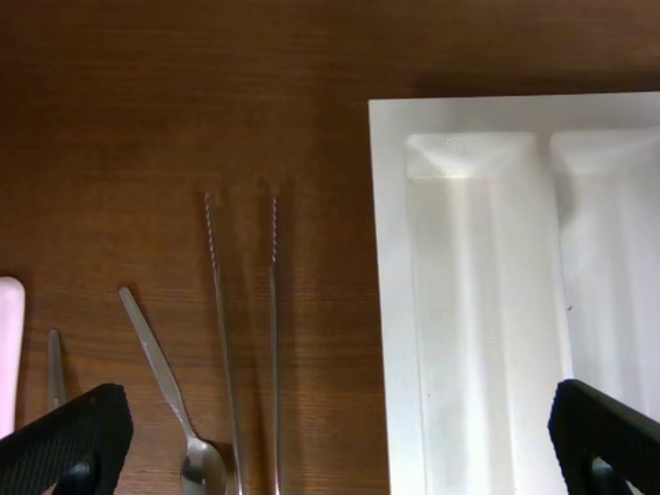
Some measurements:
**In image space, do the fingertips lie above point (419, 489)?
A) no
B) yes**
B

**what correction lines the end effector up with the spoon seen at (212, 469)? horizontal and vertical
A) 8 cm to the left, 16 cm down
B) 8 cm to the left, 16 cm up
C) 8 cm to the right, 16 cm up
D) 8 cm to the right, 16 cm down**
A

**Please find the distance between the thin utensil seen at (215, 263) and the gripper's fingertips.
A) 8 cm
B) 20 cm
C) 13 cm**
B

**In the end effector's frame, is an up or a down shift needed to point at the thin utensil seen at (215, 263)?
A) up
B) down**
B

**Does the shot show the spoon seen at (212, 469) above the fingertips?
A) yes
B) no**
B

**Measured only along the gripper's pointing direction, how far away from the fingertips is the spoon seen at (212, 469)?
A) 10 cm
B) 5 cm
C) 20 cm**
A

